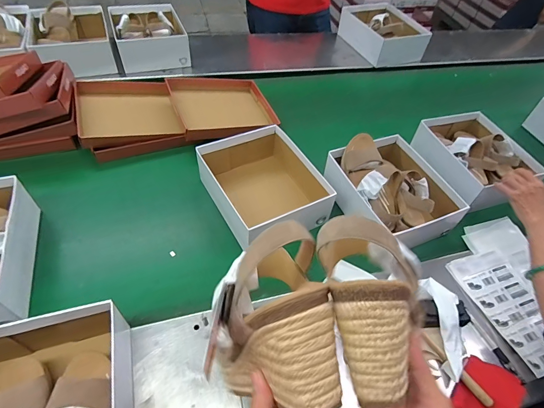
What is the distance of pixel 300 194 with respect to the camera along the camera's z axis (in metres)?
0.819

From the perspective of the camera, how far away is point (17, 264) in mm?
605

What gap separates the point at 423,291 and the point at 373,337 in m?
0.484

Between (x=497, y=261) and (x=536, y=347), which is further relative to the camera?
(x=497, y=261)

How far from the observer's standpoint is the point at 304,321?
21.5 cm

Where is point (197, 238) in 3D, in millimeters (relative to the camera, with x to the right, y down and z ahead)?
(-162, 75, 731)

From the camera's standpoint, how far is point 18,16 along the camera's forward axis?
1.082m

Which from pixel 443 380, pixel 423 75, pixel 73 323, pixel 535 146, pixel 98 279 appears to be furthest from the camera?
pixel 423 75

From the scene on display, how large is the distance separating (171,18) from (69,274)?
1.010 m

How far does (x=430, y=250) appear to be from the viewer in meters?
0.802

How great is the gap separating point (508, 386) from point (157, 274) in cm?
66.8

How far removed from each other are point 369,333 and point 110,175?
804mm

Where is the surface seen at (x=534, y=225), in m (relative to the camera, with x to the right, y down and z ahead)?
(0.529, 0.043, 0.630)

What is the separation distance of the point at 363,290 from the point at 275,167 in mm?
682

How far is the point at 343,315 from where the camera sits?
22.2 centimetres

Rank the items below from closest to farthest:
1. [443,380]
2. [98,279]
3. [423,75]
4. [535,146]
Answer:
[443,380], [98,279], [535,146], [423,75]

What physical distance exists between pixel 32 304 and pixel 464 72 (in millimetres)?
1587

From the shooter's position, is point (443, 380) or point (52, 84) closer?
point (443, 380)

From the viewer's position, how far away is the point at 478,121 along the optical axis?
0.958 meters

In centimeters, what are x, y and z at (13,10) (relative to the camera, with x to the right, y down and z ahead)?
(-81.7, -61.3, 108.3)

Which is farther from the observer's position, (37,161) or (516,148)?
(37,161)

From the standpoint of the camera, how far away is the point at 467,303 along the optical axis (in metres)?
0.645

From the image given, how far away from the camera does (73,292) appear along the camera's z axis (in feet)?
2.073
